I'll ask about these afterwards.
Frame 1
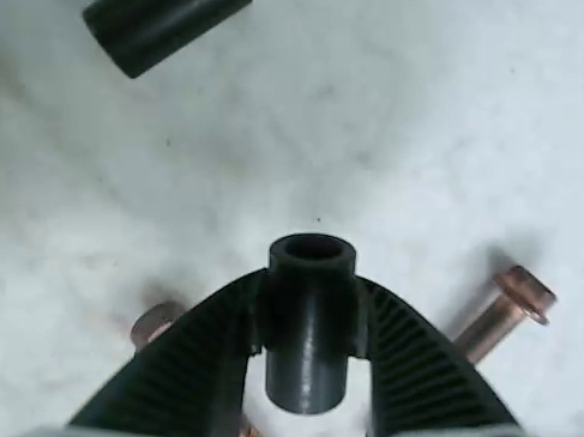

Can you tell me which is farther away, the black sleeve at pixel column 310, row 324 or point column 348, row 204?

Point column 348, row 204

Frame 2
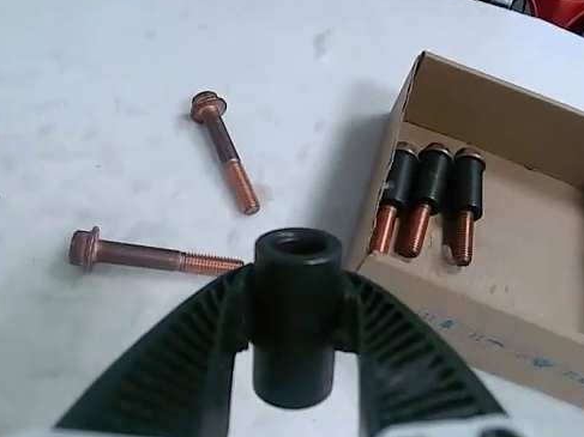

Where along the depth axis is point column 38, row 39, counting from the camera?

0.311 m

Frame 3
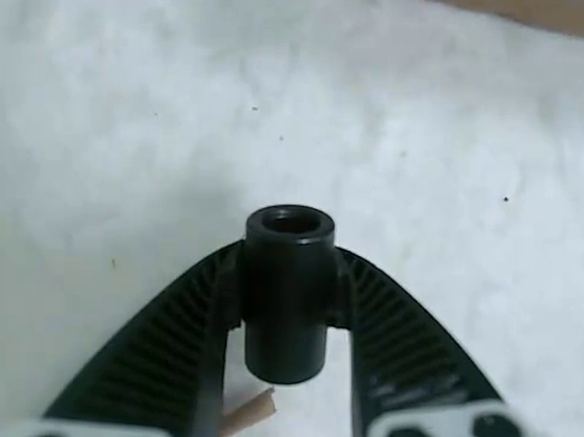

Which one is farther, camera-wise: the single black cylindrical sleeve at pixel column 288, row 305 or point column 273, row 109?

Point column 273, row 109

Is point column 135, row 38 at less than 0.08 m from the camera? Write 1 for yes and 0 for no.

0

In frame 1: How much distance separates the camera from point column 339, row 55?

0.128 m

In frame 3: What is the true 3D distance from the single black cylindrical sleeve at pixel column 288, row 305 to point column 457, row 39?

0.095 m

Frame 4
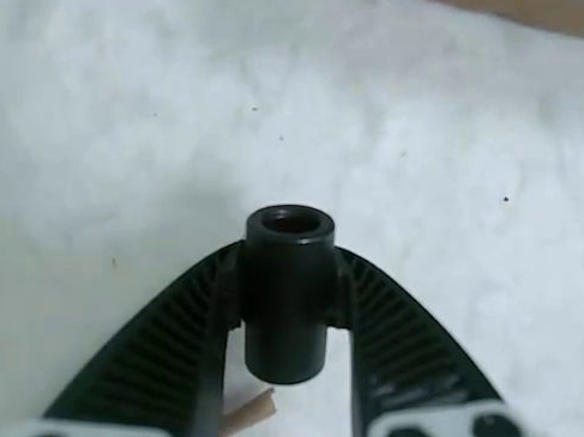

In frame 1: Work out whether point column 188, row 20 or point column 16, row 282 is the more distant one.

Point column 16, row 282

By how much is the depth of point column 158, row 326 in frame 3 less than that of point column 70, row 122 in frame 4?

0.039 m

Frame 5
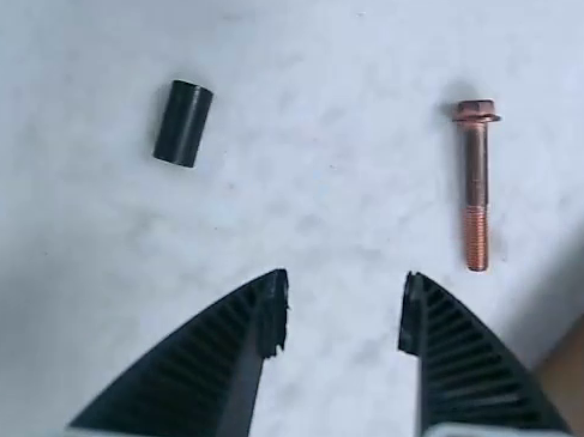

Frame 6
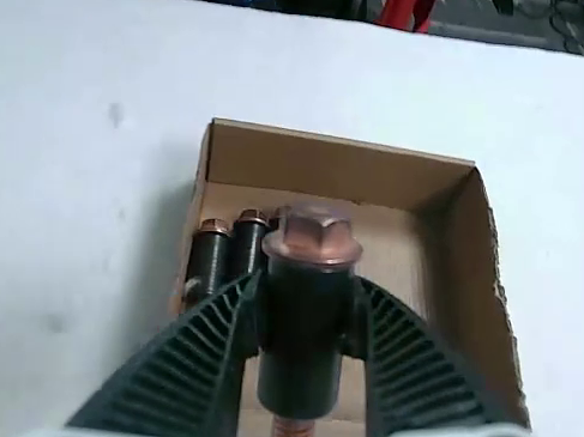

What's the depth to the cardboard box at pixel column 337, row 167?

0.295 m

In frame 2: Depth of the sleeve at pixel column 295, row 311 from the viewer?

0.114 m

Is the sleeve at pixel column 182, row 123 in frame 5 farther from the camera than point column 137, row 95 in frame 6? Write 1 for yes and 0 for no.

0

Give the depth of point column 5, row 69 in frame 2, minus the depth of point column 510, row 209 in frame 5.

0.066 m

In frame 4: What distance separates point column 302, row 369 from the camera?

0.123 m

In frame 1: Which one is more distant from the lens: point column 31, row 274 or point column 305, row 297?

Point column 31, row 274

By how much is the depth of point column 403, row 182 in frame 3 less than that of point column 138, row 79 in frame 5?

0.081 m

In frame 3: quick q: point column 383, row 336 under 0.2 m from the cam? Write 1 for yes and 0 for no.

1

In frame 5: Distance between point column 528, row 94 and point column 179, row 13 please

0.150 m

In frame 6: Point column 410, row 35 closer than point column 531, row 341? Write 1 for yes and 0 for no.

0

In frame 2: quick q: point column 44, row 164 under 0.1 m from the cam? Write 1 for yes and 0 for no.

0

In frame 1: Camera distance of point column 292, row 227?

0.141 m

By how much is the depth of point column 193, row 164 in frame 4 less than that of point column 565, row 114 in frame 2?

0.146 m

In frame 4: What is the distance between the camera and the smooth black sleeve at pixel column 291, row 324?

0.117 m

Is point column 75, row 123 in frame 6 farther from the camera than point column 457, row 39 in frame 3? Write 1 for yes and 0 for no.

1

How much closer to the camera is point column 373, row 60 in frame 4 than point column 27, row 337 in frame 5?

0.090 m

